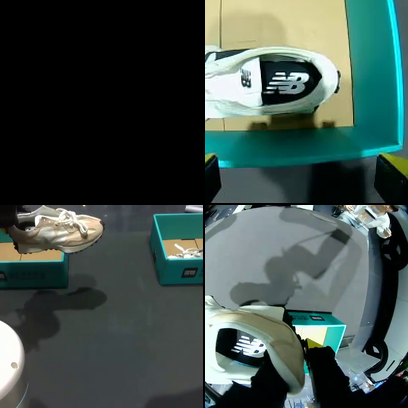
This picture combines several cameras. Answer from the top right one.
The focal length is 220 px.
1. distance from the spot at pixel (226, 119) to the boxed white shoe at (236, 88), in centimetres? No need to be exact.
Just about 11 centimetres.
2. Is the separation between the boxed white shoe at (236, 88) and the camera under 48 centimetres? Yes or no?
yes
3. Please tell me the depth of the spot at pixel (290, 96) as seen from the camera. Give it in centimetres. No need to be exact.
Somewhere near 29 centimetres.
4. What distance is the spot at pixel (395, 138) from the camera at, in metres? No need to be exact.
The spot at pixel (395, 138) sits about 0.23 metres away.
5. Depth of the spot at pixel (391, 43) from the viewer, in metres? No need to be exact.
That's 0.23 metres.
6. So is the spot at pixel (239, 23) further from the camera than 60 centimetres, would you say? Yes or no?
no
